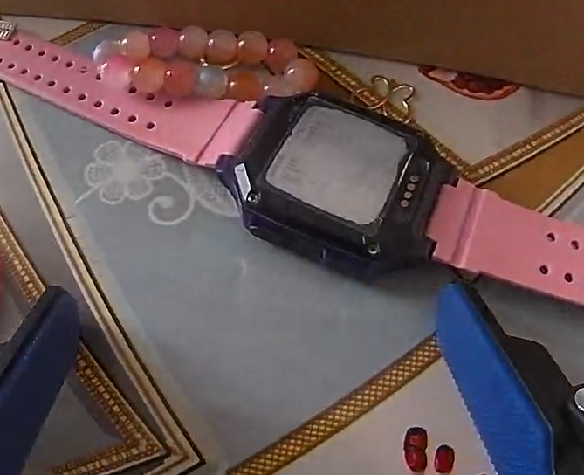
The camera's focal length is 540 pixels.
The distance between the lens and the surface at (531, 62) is 14.4cm.
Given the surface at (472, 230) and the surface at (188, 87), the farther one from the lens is the surface at (188, 87).
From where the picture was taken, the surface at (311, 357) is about 11.7cm away.
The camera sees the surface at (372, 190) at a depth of 11.9cm.
